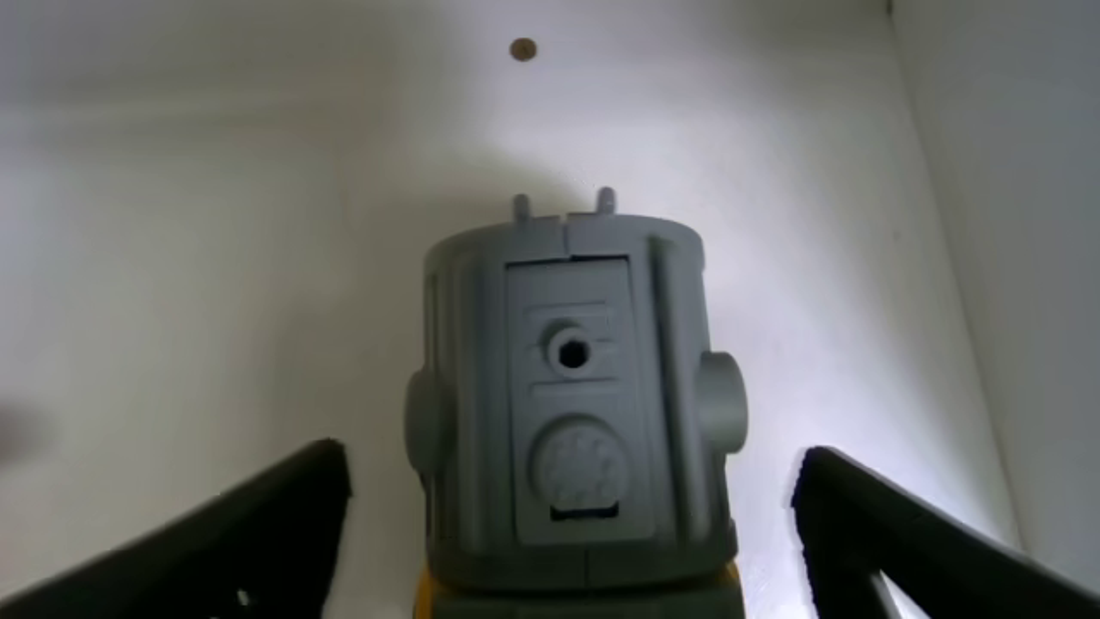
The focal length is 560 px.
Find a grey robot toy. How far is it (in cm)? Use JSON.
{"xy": [568, 429], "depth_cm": 8.0}
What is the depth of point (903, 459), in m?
0.130
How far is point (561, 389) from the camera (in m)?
0.083
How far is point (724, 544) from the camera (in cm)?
8.3
